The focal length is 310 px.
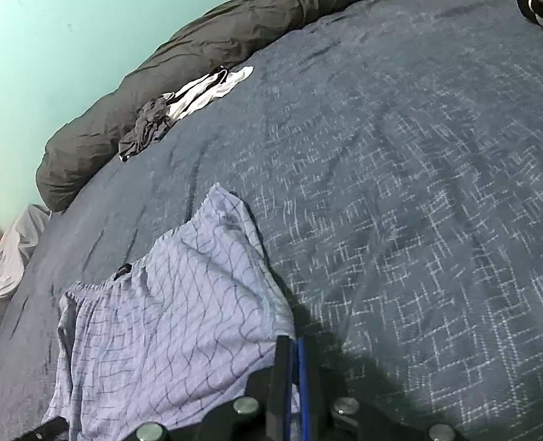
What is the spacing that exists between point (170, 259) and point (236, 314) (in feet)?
0.360

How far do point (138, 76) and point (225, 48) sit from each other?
0.337 meters

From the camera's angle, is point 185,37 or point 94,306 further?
point 185,37

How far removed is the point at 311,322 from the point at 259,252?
72 mm

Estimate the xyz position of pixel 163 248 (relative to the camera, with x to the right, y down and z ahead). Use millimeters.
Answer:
(-104, 24, 282)

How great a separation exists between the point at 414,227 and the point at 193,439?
0.156 metres

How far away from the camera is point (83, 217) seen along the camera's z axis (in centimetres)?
70.9

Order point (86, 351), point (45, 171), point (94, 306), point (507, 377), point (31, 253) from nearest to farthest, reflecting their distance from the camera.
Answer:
point (507, 377) < point (86, 351) < point (94, 306) < point (45, 171) < point (31, 253)

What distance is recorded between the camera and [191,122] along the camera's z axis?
619 millimetres

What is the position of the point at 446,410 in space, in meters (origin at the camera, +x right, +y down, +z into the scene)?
(0.072, 0.076, 0.093)

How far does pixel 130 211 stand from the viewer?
1.537 feet

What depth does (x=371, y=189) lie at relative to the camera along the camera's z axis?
0.206m

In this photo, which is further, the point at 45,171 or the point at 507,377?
the point at 45,171

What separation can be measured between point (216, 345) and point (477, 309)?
0.146 m

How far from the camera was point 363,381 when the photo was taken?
5.01 inches

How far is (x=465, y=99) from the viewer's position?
0.207 metres

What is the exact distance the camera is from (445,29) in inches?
11.84

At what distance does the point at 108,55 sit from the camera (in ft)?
3.135

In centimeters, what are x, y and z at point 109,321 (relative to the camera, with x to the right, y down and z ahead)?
(-17.2, 9.8, 28.0)

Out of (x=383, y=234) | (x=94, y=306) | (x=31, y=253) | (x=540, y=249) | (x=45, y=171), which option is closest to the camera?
(x=540, y=249)

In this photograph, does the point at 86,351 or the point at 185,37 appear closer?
the point at 86,351

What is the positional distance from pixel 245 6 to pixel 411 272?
33.47 inches

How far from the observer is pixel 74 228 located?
0.715 m
